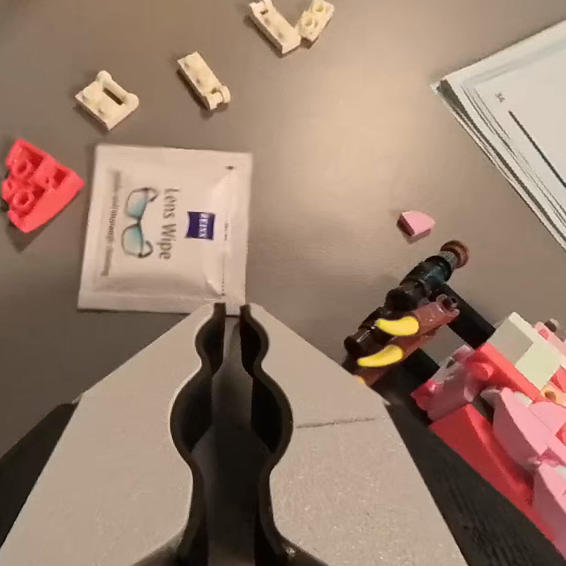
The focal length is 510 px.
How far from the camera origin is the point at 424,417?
0.480ft

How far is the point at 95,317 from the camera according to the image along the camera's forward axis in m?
0.15

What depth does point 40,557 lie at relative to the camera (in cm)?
6.2

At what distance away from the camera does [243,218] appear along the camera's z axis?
0.17 m

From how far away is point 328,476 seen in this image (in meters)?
0.08

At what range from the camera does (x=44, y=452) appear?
0.260 feet

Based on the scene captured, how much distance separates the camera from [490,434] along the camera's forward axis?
0.12m

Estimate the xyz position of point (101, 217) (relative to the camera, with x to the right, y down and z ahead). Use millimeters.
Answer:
(-58, -19, 162)

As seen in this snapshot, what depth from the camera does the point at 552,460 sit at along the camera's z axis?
0.372 feet

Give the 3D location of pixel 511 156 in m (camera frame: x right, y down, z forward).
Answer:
(0.075, -0.040, 0.190)

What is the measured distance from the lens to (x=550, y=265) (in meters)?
0.17
